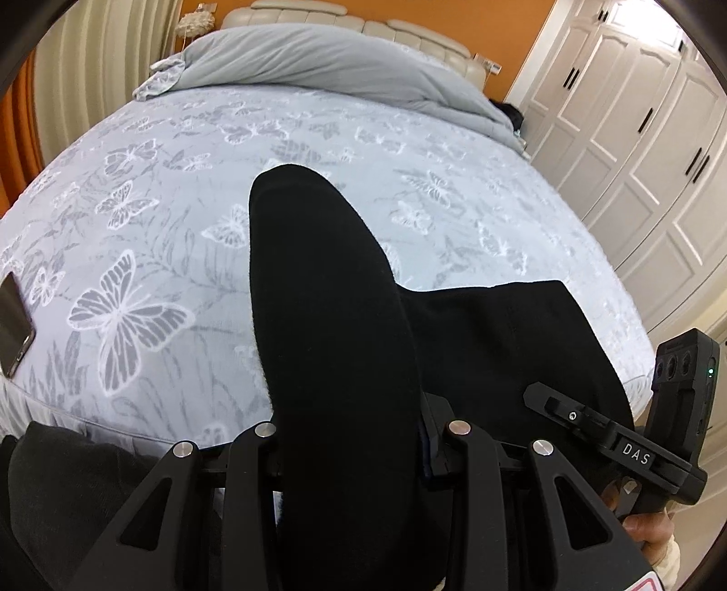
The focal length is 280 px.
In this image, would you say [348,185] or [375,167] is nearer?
[348,185]

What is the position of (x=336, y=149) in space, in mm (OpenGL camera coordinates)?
(-58, 308, -496)

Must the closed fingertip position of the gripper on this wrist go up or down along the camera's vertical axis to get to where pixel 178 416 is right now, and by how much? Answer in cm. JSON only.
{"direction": "down", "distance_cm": 5.3}

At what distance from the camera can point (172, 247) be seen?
26.0cm

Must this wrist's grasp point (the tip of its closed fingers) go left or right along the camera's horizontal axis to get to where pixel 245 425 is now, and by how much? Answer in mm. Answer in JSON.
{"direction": "left", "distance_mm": 93}

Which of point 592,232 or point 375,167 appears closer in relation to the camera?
point 375,167

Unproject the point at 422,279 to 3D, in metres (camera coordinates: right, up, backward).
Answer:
(0.069, 0.031, -0.337)

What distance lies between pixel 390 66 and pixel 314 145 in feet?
2.158

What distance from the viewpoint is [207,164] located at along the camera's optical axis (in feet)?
1.203

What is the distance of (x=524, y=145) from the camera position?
5.716 feet

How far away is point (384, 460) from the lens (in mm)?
74

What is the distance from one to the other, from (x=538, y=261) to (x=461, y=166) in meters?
0.345

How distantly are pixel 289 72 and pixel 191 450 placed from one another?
1.095 meters

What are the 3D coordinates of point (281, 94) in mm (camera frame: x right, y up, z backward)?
(-271, 682, -695)

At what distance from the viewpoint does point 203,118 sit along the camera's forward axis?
0.475 metres

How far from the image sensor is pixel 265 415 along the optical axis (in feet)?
0.657

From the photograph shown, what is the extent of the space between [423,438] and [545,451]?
0.128ft

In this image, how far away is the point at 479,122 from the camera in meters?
1.041

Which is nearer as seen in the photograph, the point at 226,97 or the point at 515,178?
the point at 226,97

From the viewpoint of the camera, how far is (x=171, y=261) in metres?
0.251

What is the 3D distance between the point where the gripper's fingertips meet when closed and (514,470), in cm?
8.1

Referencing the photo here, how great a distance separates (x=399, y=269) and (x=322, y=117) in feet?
1.764

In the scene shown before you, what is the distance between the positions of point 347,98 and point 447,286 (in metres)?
0.876

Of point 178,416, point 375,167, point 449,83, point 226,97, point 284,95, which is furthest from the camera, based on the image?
point 449,83

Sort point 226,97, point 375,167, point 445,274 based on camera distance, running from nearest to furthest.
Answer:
point 445,274 → point 375,167 → point 226,97

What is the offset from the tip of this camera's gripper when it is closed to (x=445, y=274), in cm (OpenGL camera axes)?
(10.4, 7.5, -22.5)

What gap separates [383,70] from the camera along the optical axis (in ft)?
2.509
